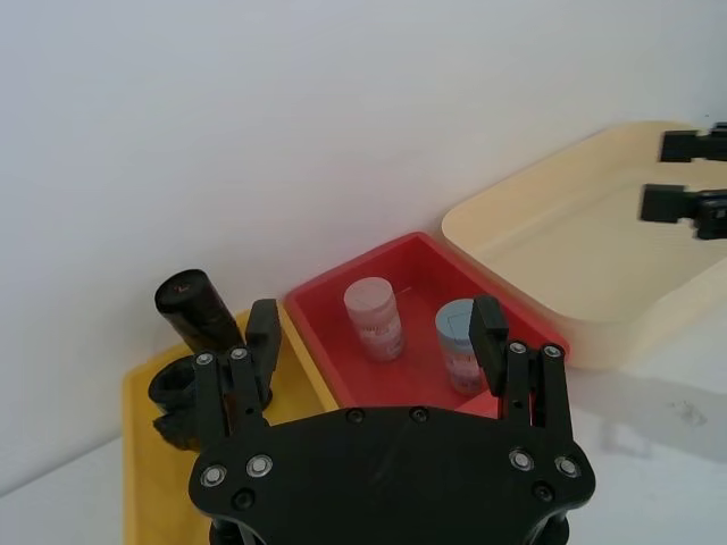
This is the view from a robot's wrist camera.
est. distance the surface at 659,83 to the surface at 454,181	342mm
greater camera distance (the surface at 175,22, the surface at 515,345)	The surface at 175,22
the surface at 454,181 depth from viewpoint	547mm
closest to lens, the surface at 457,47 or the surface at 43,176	The surface at 43,176
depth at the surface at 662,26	569mm
